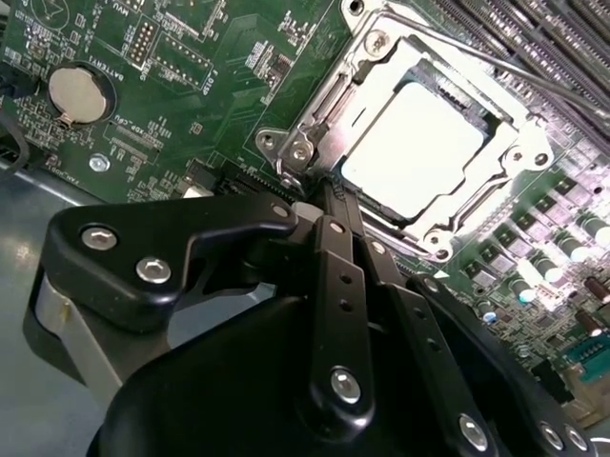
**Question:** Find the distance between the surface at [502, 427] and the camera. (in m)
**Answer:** 0.084 m

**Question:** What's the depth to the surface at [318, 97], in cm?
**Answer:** 13.6 cm

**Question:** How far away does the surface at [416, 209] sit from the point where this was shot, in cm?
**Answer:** 15.6 cm

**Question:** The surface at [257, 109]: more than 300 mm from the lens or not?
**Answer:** nope

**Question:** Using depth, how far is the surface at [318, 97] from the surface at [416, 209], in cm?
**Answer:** 6.0 cm

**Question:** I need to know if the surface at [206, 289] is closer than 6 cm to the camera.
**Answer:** nope

